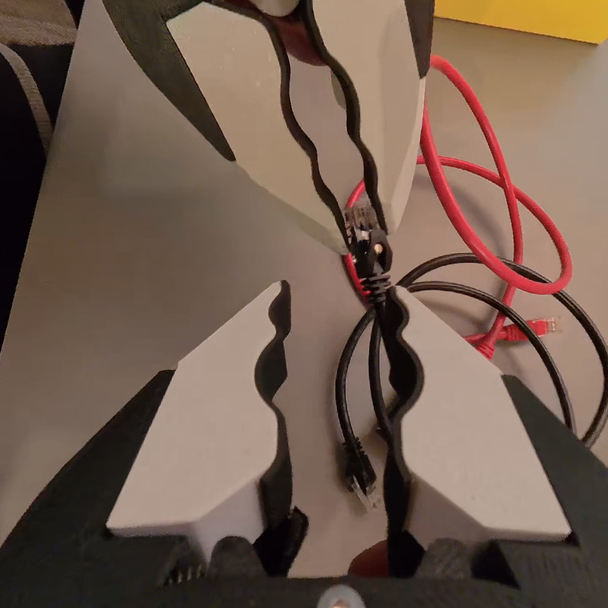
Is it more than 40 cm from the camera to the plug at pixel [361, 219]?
no
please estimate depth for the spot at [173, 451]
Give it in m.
around 0.075 m
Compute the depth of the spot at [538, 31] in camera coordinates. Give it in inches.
around 15.0 in
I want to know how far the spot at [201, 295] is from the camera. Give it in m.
around 0.252 m
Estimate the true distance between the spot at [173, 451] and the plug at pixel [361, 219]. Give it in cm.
around 11.7 cm
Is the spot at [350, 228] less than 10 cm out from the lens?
no
